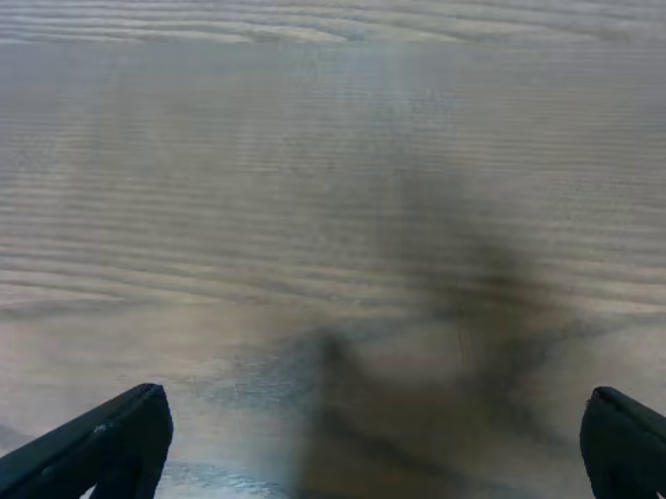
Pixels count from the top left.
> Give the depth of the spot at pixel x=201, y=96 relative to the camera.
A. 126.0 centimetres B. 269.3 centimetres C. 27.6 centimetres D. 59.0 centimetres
C
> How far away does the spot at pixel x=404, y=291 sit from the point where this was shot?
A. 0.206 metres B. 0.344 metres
A
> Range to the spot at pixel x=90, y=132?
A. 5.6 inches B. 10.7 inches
B
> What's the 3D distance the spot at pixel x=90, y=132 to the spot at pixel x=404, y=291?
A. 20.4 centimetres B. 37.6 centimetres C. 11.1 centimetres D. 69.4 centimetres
A
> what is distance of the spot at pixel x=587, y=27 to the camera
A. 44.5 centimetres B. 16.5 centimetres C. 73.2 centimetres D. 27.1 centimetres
D
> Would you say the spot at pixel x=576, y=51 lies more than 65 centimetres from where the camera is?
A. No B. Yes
A
